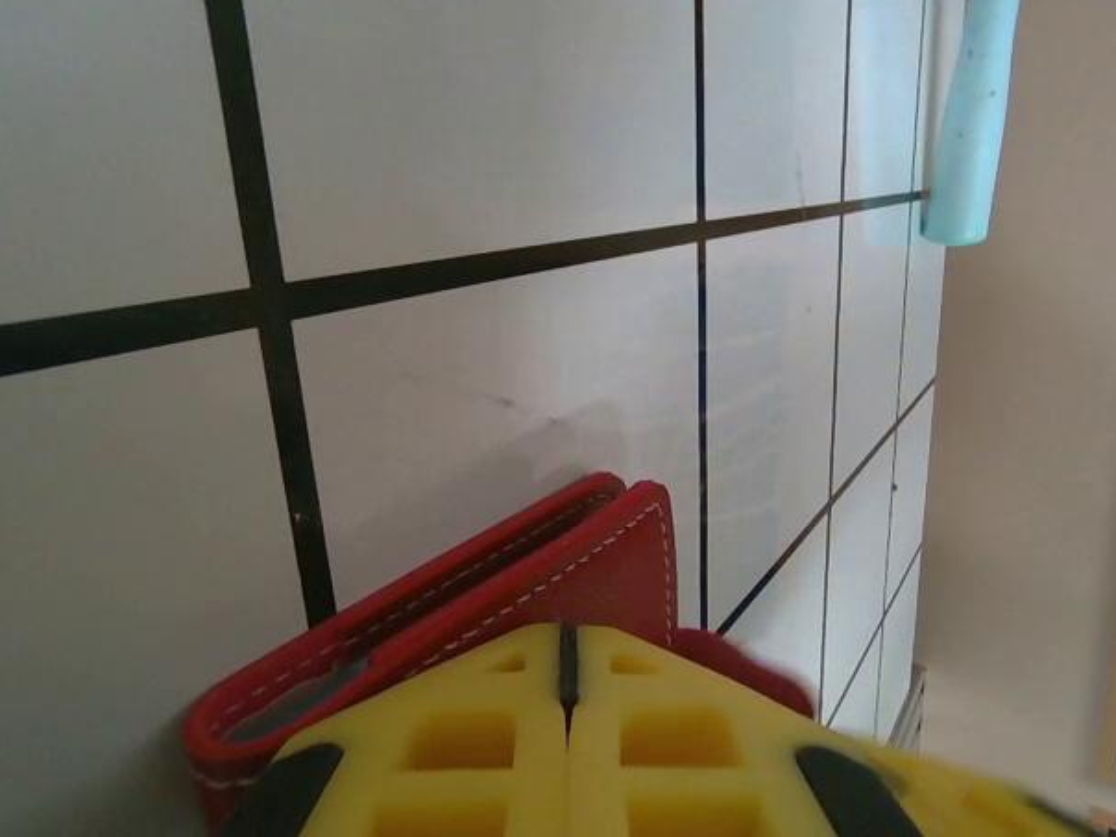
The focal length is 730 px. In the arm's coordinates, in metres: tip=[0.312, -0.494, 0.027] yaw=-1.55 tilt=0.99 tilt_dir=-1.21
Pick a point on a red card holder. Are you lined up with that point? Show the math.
Red card holder: at (523, 588)
Going straight down, the gripper lands at: (458, 623)
Error right in the picture ≈ 0.000 m
Error up in the picture ≈ 0.009 m
Picture right, in the arm's axes = (cos(yaw), sin(yaw)) = (cos(-1.55), sin(-1.55)) = (0.021, -1.000)
Picture up, in the arm's axes = (-sin(yaw), cos(yaw)) = (1.000, 0.021)
Move = error right * picture right + error up * picture up = 0.000 * (0.021, -1.000) + 0.009 * (1.000, 0.021) = (0.009, 0.000) m
Target = tip + move = (0.312, -0.494) + (0.009, 0.000) = (0.321, -0.494) m
Distance to move = sqrt(0.009^2 + 0.000^2) = 0.009 m
Lined up (within 0.02 m)? 0.009 < 0.02, so yes
